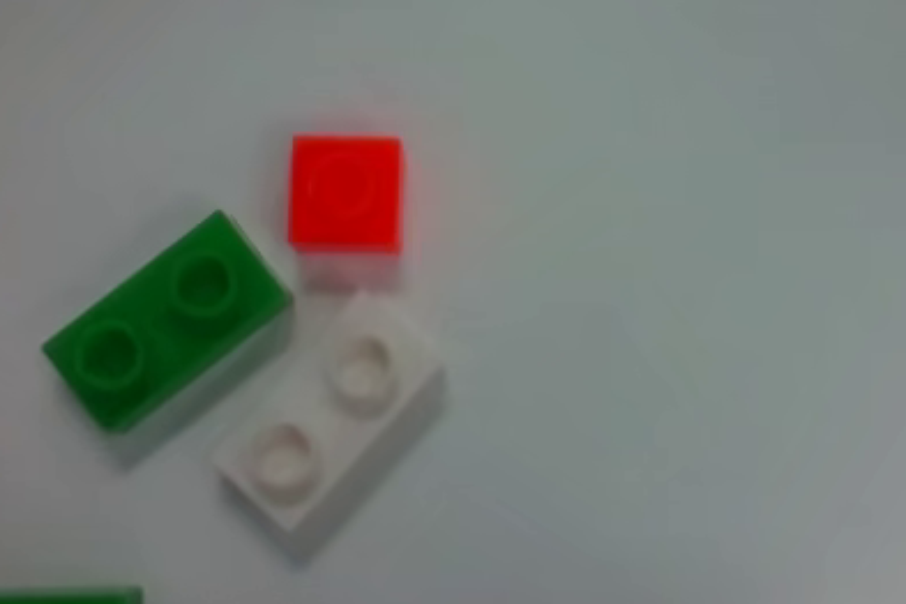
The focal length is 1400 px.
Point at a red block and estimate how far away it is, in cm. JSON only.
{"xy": [344, 190], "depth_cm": 19.5}
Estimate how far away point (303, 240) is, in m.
0.20
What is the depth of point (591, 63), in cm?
20.5
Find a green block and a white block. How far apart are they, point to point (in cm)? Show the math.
Green block: pixel (167, 319), depth ≈ 19.3 cm
White block: pixel (330, 416), depth ≈ 19.0 cm
Offset across the image ≈ 2.6 cm
Depth offset = 19.3 − 19.0 = 0.3 cm
Total distance = √(offset across the image² + depth offset²) = √(2.6² + 0.3²) = 2.6 cm
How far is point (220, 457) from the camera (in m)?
0.19
